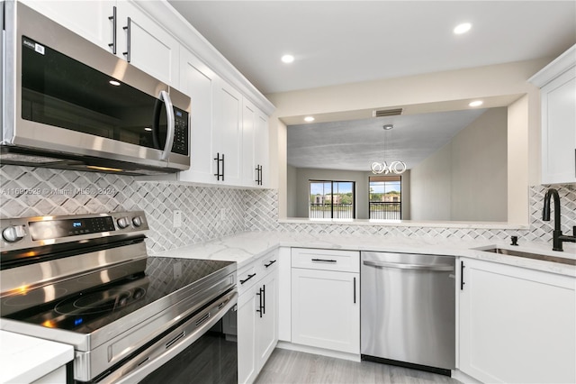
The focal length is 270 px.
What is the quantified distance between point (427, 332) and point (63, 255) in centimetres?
230

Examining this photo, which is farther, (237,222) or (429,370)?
(237,222)

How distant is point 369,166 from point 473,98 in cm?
710

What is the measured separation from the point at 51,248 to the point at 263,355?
4.93 ft

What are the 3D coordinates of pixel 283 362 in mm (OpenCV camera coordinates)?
(-33, 1374, 2148)

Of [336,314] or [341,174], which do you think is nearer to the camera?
[336,314]

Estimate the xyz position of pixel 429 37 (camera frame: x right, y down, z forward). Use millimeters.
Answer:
(1056, -1150, 1987)

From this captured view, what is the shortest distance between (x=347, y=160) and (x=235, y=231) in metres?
6.01

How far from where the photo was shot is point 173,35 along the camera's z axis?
150 cm

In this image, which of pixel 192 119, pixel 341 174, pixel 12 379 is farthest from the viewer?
pixel 341 174

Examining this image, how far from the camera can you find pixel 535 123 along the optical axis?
7.55 feet

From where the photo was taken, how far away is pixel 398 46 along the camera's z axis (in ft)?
6.89

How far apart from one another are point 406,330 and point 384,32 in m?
2.21

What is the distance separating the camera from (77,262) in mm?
1199

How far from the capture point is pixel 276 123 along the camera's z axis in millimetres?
3010

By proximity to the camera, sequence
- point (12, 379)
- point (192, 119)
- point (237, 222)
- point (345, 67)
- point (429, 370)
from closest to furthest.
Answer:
point (12, 379) < point (192, 119) < point (429, 370) < point (345, 67) < point (237, 222)

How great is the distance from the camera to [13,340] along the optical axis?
718mm

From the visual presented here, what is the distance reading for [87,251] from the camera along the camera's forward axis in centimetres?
126

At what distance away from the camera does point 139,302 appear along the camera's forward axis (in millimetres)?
914

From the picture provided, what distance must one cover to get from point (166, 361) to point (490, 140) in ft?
14.2

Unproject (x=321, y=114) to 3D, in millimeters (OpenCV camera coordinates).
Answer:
(364, -840, 2879)

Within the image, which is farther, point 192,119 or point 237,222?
point 237,222

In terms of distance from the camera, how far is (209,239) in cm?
232
